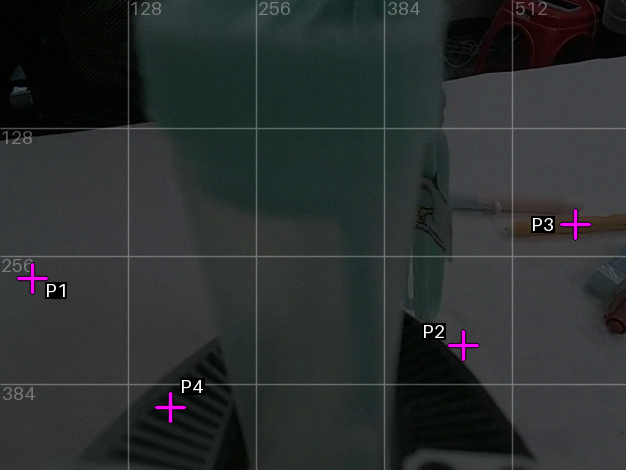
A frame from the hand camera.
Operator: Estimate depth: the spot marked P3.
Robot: around 0.297 m
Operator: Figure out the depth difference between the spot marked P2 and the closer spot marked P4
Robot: around 0.142 m
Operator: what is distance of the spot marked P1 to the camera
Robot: around 0.306 m
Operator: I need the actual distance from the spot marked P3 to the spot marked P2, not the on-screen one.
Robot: around 0.114 m
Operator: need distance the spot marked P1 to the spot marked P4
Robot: around 0.245 m
